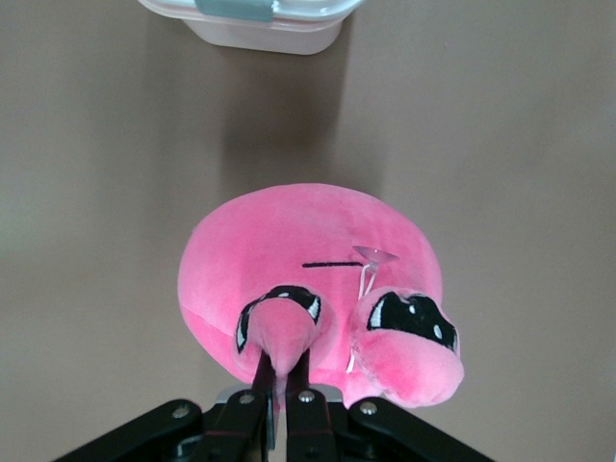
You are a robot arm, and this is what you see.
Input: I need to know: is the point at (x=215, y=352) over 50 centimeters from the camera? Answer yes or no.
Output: no
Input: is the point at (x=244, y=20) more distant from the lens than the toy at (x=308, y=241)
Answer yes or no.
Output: yes
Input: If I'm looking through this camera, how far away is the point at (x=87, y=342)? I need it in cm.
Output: 52.2
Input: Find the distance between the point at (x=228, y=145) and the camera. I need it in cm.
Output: 49.1
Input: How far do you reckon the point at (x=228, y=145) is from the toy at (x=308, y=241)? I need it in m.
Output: 0.303
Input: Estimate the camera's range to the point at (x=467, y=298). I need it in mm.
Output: 498
